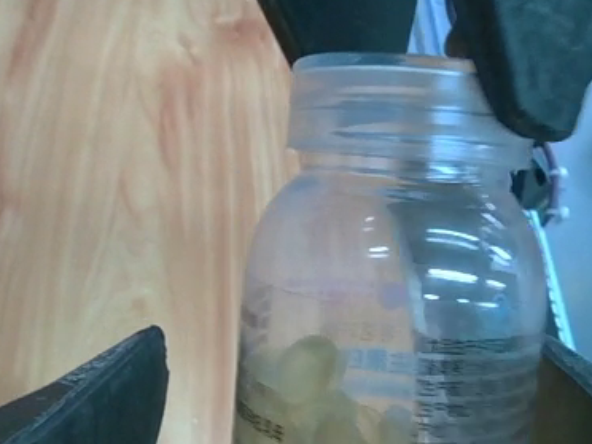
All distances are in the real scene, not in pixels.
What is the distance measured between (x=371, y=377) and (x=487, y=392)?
0.02m

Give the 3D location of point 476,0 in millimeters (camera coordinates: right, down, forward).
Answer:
(23, -29, 89)

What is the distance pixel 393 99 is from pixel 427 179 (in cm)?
1.2

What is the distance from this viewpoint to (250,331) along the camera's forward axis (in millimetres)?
107

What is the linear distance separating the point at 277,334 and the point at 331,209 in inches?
0.79

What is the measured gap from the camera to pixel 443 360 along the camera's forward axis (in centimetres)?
9.2

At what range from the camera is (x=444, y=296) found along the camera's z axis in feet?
0.30

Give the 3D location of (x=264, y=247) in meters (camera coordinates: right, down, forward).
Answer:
(-0.005, 0.004, 0.108)

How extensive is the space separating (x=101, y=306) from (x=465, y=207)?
1.014 feet

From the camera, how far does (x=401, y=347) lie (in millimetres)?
93

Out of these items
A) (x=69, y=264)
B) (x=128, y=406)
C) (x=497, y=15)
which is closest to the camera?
(x=497, y=15)

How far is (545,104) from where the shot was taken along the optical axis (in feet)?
0.30

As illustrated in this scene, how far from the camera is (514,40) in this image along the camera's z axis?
8.9 centimetres

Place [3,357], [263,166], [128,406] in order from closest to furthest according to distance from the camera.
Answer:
1. [128,406]
2. [3,357]
3. [263,166]

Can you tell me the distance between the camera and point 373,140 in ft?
0.32

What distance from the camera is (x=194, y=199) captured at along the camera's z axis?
433 millimetres

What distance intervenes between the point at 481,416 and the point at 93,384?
2.31 inches

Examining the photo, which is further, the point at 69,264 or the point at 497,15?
the point at 69,264

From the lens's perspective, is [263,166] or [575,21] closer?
[575,21]

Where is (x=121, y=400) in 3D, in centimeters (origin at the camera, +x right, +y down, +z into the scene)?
(-2.9, 3.0, 11.6)

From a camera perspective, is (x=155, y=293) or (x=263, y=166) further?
(x=263, y=166)

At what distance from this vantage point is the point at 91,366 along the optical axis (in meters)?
0.12

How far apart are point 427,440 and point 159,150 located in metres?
0.38
